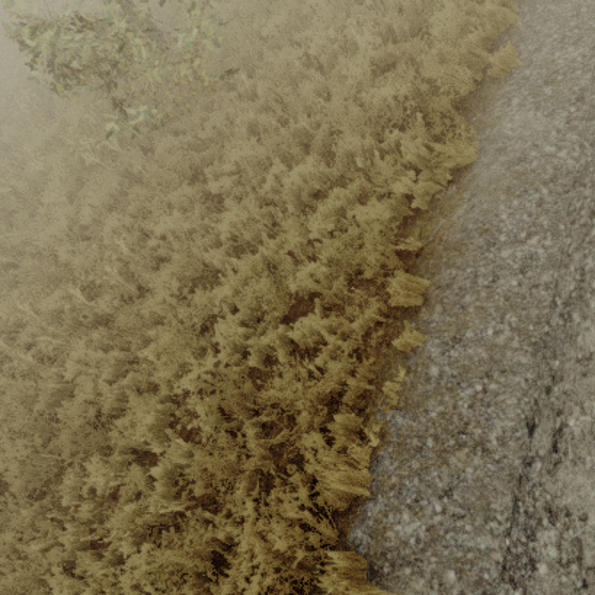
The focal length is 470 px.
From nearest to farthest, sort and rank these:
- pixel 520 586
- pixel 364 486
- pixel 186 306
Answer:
1. pixel 520 586
2. pixel 364 486
3. pixel 186 306

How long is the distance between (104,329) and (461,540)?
17.7ft

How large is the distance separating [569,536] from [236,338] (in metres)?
3.75

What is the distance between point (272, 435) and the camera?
5.05 metres

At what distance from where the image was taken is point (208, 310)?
613 centimetres

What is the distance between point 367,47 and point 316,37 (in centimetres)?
105

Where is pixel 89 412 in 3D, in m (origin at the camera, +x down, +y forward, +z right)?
(1.40, 5.82, -2.49)

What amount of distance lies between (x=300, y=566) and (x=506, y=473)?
6.46 feet

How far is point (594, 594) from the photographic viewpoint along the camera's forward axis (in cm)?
271

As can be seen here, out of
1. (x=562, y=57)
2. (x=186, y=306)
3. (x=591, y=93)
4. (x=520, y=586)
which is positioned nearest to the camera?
(x=520, y=586)

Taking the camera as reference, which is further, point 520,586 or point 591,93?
point 591,93

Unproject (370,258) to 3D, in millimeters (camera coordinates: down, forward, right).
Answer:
(-384, 4602, 740)

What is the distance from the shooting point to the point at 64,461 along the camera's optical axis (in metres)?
6.31

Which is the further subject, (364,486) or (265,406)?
(265,406)

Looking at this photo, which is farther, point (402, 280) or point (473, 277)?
point (402, 280)

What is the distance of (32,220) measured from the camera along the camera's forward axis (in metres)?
9.13

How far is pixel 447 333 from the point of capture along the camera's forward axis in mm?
4105

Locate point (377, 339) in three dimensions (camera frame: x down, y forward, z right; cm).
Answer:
(46, 492, 87)

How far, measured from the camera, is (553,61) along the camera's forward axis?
485 cm

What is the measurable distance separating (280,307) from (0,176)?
8291 mm

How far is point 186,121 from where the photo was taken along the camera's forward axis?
8014 mm

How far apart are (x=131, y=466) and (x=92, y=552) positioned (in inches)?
37.4

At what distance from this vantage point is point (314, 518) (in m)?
4.09
